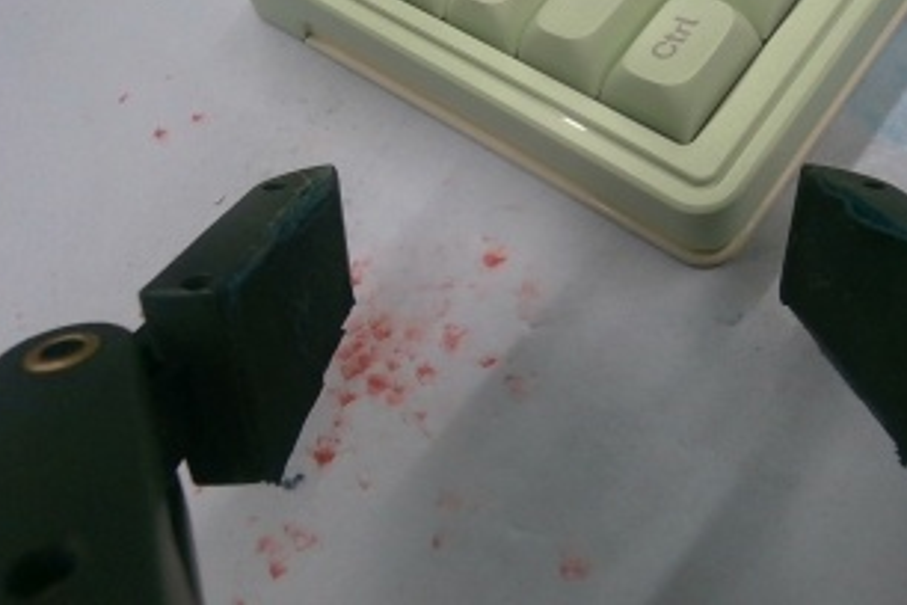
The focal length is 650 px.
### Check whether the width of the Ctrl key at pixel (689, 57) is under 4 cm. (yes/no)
yes

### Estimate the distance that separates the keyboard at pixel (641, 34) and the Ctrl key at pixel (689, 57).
1.0 cm

